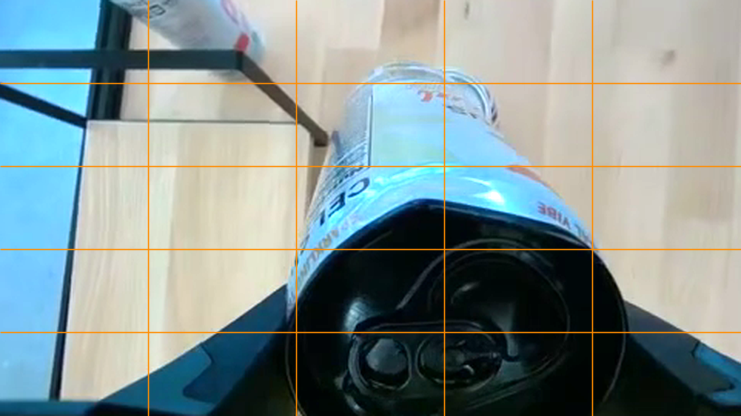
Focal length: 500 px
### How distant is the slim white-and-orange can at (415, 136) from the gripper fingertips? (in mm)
36 mm

